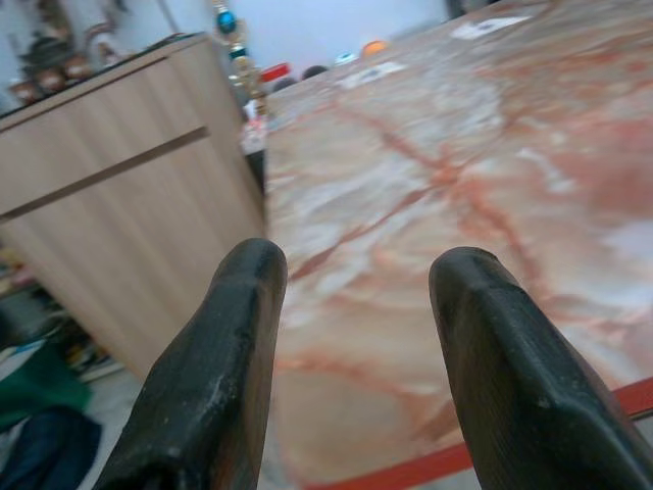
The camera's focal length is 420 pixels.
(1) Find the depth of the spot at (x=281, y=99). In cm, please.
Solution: Close to 82.2 centimeters.
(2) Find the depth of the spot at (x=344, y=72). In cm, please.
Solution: Close to 82.9 centimeters.
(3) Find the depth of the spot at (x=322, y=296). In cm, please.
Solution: Close to 25.4 centimeters.
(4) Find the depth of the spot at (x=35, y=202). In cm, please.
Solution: Close to 94.9 centimeters.
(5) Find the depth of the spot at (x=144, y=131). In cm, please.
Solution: Close to 90.3 centimeters.
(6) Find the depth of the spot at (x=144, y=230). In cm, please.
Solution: Close to 102.8 centimeters.
